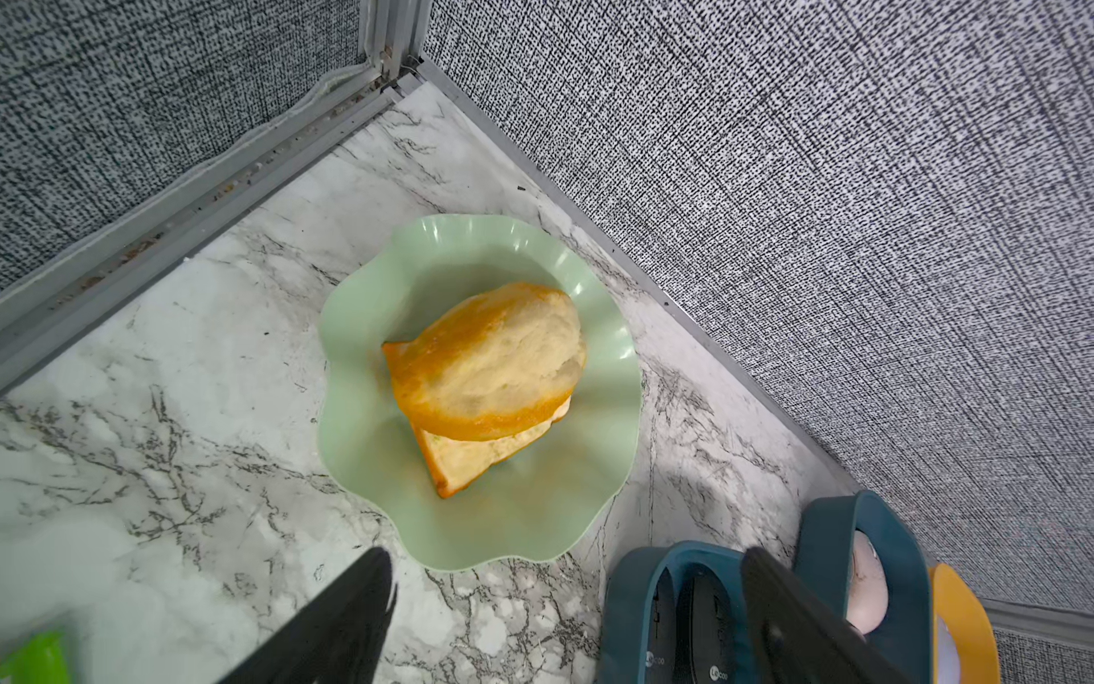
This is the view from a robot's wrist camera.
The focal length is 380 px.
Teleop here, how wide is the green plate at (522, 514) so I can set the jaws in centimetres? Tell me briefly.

Just about 21.5cm.

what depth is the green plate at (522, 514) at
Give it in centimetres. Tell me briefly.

Its depth is about 26.3cm.

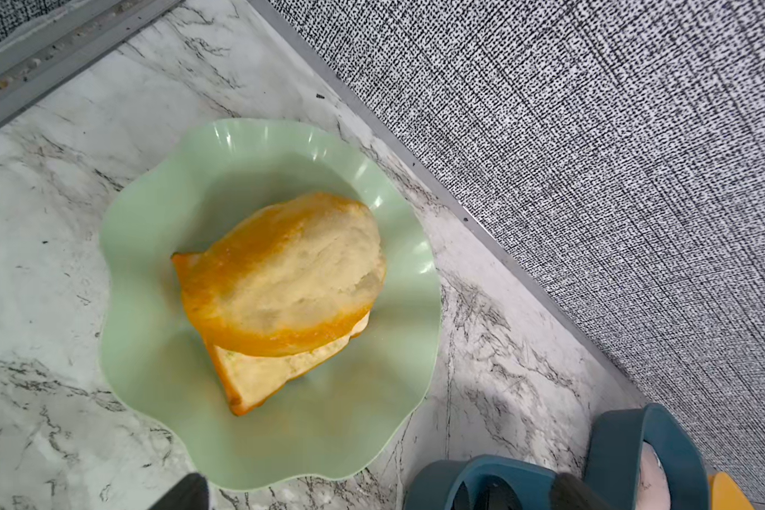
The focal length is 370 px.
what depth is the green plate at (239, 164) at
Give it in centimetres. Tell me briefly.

Its depth is about 25.4cm.

